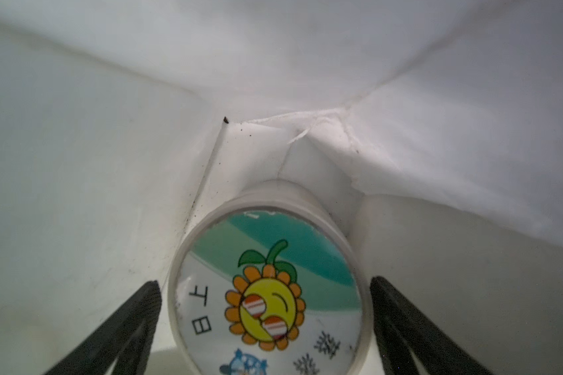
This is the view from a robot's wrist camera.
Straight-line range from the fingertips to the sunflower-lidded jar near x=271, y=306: 0.3 centimetres.
